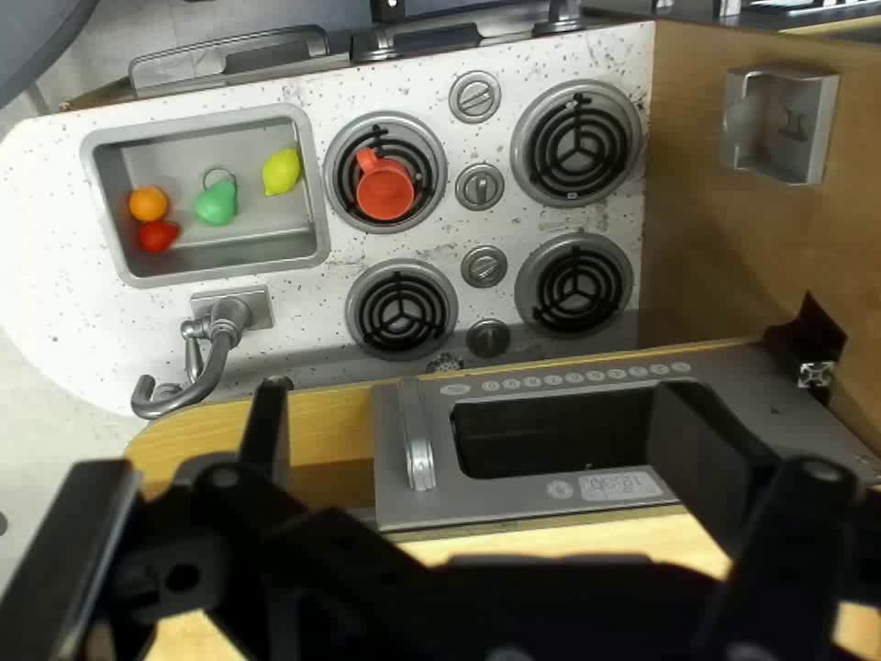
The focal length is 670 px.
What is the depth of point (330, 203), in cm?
72.9
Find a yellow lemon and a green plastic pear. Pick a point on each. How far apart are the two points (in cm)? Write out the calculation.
Yellow lemon: at (282, 172), depth ~ 75.0 cm
Green plastic pear: at (217, 202), depth ~ 75.9 cm
Offset across the image ~ 8.0 cm
Depth offset = 75.9 - 75.0 = 0.9 cm
Distance = sqrt(offset across the image**2 + depth offset**2) = sqrt(8.0**2 + 0.9**2) = 8.1 cm
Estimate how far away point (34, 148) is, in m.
0.72
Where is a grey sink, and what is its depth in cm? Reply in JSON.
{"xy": [204, 274], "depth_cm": 77.3}
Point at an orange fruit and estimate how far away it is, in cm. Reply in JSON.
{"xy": [148, 204], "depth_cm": 76.2}
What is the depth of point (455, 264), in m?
0.76
